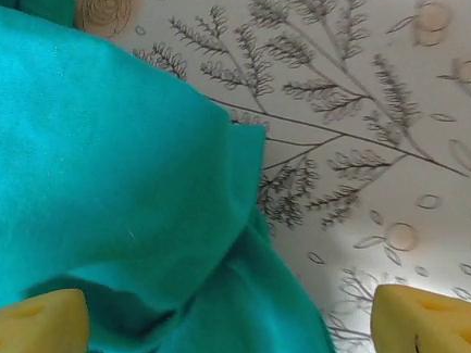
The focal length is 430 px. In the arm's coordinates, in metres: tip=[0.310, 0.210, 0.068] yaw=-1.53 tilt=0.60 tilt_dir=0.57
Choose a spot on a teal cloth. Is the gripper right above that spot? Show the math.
Teal cloth: pixel (44, 162)
Going straight down, the gripper lands at: (264, 275)
Error right in the picture: about -0.050 m
Error up in the picture: about 0.033 m
Picture right, in the arm's axes = (cos(yaw), sin(yaw)) = (cos(-1.53), sin(-1.53)) = (0.041, -0.999)
Picture up, in the arm's axes = (-sin(yaw), cos(yaw)) = (0.999, 0.041)
Move = error right * picture right + error up * picture up = -0.050 * (0.041, -0.999) + 0.033 * (0.999, 0.041) = (0.031, 0.051) m
Target = tip + move = (0.310, 0.210) + (0.031, 0.051) = (0.341, 0.261) m
Length of the move = sqrt(0.031^2 + 0.051^2) = 0.060 m
Lined up (within 0.02 m)? 0.060 >= 0.02, so no
